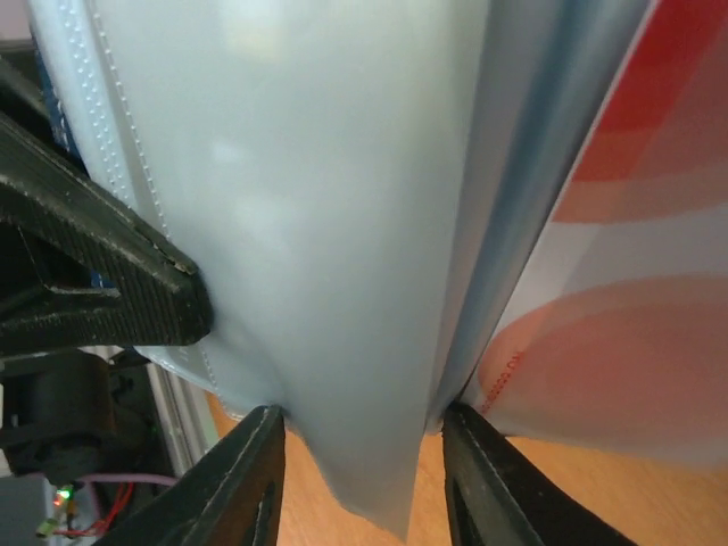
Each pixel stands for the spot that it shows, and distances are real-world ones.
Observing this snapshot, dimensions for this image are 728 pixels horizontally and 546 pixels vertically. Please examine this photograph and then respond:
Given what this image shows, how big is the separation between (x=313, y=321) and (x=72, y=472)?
0.382 m

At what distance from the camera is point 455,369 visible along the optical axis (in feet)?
0.264

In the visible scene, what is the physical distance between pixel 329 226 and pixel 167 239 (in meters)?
0.030

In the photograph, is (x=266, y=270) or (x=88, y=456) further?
(x=88, y=456)

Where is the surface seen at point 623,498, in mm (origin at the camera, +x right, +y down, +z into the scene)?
(212, 185, 356)

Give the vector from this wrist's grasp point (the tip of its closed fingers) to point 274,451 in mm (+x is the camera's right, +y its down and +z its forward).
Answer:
(-14, -5, -25)

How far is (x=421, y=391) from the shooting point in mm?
83

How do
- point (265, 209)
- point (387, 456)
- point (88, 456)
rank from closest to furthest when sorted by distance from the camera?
1. point (265, 209)
2. point (387, 456)
3. point (88, 456)

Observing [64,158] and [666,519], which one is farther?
[666,519]

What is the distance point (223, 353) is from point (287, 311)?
0.023 meters

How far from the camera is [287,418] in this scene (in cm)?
9.5

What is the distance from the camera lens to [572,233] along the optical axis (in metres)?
0.070

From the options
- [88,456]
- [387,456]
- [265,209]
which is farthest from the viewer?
[88,456]

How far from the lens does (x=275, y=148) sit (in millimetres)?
60

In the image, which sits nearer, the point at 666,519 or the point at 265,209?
the point at 265,209

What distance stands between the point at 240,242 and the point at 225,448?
3.2cm

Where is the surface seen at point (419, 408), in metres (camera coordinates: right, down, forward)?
(0.011, 0.026, 0.083)

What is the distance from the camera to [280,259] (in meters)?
0.069

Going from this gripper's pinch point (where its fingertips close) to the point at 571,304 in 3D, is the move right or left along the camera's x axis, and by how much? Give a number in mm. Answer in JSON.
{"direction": "right", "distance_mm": 36}

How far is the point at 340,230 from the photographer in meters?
0.064

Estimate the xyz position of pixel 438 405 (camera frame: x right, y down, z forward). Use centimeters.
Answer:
(1.5, 2.6, 8.4)

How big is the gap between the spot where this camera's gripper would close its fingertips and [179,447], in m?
0.406

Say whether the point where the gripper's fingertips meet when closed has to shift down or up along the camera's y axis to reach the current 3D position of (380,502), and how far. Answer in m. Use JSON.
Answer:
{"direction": "down", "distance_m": 0.023}

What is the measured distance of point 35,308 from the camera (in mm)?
95

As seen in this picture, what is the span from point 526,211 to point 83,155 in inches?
2.82

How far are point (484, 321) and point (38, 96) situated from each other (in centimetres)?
10.4

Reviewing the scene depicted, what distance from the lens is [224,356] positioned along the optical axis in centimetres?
9.0
